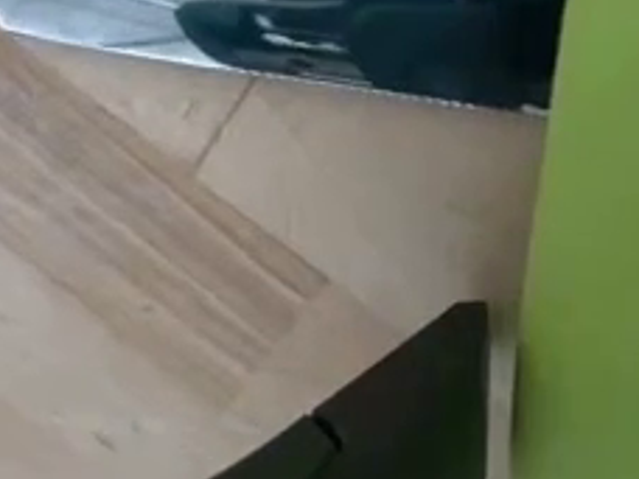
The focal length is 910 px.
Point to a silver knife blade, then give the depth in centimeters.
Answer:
(390, 4), 9.0 centimeters

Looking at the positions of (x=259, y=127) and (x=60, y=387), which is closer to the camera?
(x=259, y=127)

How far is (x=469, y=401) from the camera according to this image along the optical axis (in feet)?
0.287

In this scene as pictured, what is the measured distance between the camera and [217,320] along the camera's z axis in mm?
114

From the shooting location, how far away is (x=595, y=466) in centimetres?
8.9

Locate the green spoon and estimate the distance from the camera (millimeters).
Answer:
[612, 93], 79 millimeters

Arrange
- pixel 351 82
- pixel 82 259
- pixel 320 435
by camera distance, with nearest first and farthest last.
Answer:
1. pixel 320 435
2. pixel 351 82
3. pixel 82 259

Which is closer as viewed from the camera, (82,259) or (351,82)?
(351,82)

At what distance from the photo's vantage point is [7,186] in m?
0.115

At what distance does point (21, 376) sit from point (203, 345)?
0.082 ft

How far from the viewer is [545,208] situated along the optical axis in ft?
0.280

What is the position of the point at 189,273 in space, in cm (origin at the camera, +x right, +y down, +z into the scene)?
(-1.4, 0.4, 11.2)

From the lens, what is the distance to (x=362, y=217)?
0.103 metres

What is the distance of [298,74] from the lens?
0.096 m

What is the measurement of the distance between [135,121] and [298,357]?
0.033m

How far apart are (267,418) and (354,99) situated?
0.141ft

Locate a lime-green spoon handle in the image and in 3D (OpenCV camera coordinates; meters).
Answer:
[612, 152], at (0.027, -0.008, 0.080)

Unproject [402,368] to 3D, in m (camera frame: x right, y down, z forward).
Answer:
(0.008, 0.012, 0.086)

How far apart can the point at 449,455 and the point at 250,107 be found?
0.044 meters

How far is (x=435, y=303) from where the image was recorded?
0.104m
